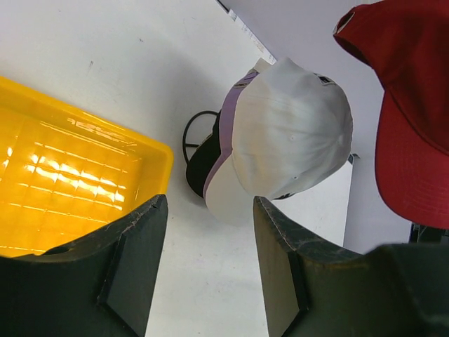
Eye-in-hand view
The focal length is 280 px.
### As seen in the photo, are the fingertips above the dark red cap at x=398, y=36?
no

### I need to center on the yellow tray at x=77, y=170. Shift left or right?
left

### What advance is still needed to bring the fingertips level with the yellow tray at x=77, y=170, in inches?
6.2

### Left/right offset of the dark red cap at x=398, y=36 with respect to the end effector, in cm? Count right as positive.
16.5

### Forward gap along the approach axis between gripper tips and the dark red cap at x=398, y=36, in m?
0.167

